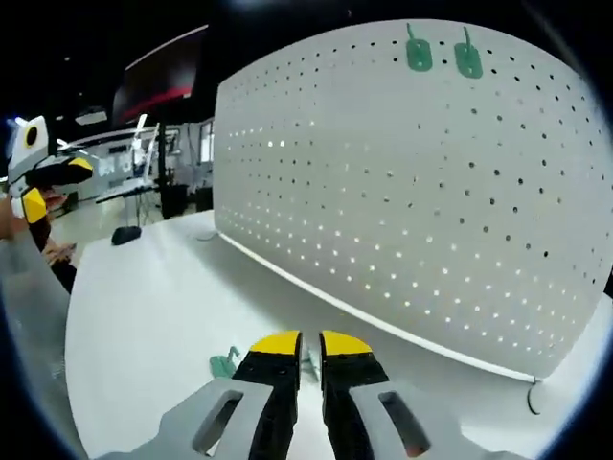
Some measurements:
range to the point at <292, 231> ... 29 centimeters.
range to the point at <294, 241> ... 29 centimeters.
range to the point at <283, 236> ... 30 centimeters.
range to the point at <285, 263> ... 32 centimeters.
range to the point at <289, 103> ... 23 centimeters.
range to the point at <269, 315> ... 24 centimeters.
